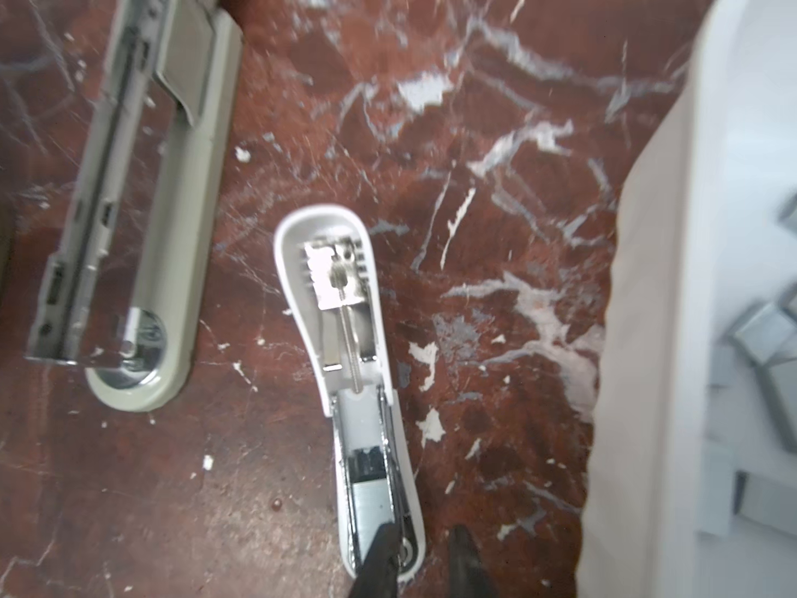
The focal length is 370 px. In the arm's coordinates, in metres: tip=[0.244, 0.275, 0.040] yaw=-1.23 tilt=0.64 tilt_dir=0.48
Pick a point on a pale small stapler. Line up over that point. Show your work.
Pale small stapler: at (173, 39)
Going straight down, the gripper lands at: (422, 507)
Gap right in the picture ≈ -0.086 m
Gap up in the picture ≈ 0.150 m
Picture right, in the arm's axes = (cos(yaw), sin(yaw)) = (cos(-1.23), sin(-1.23)) = (0.334, -0.942)
Picture up, in the arm's axes = (-sin(yaw), cos(yaw)) = (0.942, 0.334)
Move = gap right × picture right + gap up × picture up = -0.086 × (0.334, -0.942) + 0.150 × (0.942, 0.334) = (0.113, 0.131) m
Goal = tip + move = (0.244, 0.275) + (0.113, 0.131) = (0.357, 0.406) m
Length of the move = √(0.113² + 0.131²) = 0.173 m
Lined up before moving (within 0.02 m)? 0.173 ≥ 0.02, so no
